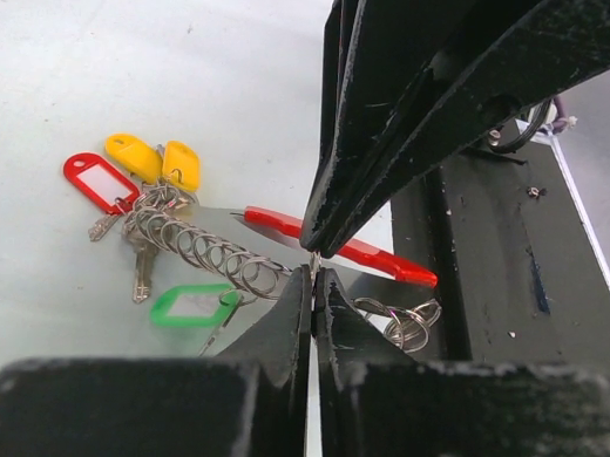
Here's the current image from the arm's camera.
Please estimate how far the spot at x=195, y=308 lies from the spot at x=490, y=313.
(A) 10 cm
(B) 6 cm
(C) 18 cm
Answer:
(C)
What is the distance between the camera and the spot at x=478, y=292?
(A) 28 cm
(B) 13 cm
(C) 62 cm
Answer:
(A)
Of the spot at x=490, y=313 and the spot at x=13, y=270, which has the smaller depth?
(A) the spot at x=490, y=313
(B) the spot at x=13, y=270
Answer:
(B)
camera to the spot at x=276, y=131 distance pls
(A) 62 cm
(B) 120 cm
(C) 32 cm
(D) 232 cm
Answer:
(C)
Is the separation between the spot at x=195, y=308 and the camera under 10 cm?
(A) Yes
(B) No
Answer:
(B)
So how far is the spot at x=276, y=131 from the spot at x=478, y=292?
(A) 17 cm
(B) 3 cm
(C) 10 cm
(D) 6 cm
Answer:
(A)
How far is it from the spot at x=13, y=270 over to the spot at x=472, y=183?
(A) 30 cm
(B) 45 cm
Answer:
(A)
